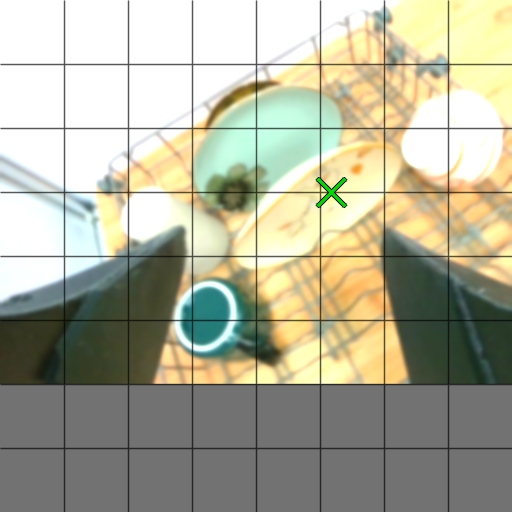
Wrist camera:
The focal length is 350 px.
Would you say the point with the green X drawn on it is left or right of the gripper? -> Right.
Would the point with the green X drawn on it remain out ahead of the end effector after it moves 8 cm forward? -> Yes.
